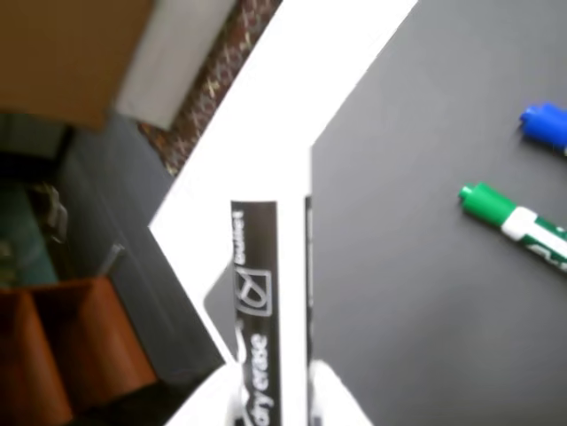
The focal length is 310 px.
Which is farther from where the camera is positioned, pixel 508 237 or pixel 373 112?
pixel 373 112

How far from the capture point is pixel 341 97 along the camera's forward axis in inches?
10.01

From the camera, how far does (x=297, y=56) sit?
283 mm

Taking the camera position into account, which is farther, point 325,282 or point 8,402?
point 8,402

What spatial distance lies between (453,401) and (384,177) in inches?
6.07

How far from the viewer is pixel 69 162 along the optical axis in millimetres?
2275

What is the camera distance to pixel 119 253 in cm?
181.5

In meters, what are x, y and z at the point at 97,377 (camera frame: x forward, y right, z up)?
(1.714, -1.031, -0.893)

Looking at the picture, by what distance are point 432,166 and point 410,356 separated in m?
0.131

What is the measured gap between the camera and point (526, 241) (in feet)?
0.534

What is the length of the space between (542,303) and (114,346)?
1.988m

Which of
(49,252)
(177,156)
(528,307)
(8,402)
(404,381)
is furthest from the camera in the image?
(49,252)

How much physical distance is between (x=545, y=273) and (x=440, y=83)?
0.439ft

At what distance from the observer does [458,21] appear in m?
0.204

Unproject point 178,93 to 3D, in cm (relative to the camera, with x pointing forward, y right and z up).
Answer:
(57.8, -19.3, 23.2)

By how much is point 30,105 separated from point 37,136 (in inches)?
83.81

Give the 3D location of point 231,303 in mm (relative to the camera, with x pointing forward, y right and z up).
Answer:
(321, -52, -89)

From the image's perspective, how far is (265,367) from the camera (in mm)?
70

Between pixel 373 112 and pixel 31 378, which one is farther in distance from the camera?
pixel 31 378

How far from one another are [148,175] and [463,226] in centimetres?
169.8

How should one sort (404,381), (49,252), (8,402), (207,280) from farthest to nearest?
(49,252) → (8,402) → (207,280) → (404,381)

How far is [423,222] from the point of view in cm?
21.1

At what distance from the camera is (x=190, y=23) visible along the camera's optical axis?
0.507 m
